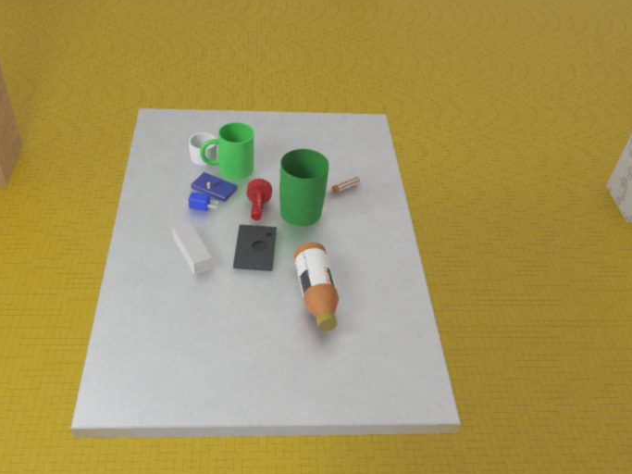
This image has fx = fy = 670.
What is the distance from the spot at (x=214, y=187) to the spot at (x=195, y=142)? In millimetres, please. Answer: about 131 mm
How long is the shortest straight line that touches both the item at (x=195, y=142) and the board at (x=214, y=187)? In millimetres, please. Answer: about 31 mm
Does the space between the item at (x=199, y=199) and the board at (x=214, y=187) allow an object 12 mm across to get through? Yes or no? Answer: yes
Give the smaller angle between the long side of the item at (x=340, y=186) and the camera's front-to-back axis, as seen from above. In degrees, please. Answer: about 50 deg
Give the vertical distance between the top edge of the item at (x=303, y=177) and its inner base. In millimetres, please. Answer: about 110 mm
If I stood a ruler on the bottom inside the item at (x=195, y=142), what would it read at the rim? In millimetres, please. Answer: about 37 mm
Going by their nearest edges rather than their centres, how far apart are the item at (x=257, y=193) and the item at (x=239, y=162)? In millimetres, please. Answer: about 53 mm
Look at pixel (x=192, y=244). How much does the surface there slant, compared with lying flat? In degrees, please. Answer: about 0 deg
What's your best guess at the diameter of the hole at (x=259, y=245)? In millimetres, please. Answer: about 27 mm
